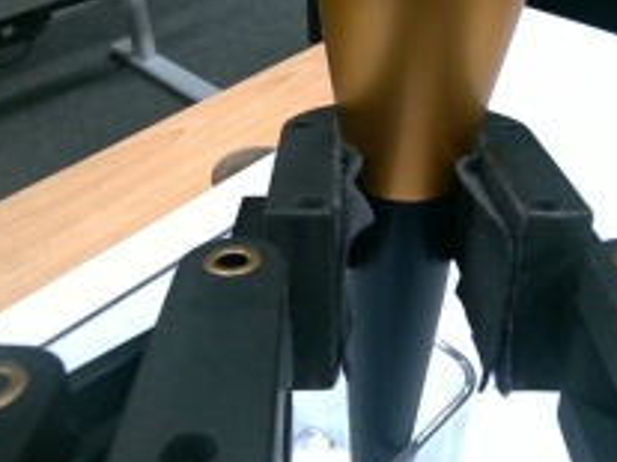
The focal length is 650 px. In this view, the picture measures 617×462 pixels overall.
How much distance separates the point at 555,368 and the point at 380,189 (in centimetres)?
3.6

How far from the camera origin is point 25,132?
1597 millimetres

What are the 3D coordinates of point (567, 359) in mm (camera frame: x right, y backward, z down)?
(34, -83, 17)

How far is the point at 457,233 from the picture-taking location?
101mm

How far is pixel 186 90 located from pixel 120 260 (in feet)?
4.615

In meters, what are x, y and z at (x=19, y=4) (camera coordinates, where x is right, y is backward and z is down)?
(-0.674, -1.533, -0.532)

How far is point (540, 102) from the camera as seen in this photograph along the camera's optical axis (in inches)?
14.70

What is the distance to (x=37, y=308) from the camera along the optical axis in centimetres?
27.8

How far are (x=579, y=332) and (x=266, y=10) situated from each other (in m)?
2.102

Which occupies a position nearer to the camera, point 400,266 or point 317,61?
point 400,266

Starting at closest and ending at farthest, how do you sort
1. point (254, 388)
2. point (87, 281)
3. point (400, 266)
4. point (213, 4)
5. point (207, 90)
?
point (254, 388), point (400, 266), point (87, 281), point (207, 90), point (213, 4)

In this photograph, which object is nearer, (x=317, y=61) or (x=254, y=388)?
(x=254, y=388)

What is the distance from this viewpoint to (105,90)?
1723 millimetres

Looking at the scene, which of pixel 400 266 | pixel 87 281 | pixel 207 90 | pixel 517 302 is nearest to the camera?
pixel 517 302

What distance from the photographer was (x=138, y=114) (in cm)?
162.2

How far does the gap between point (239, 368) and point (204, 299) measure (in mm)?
11

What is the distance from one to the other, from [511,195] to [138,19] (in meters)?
1.719

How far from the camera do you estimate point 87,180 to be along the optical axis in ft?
1.222

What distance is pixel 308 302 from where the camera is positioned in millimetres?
83

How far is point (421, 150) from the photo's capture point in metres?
0.093

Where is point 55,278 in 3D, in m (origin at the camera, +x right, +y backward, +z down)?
(-0.119, -0.318, 0.022)

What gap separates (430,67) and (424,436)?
68mm

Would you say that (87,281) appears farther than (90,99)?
No
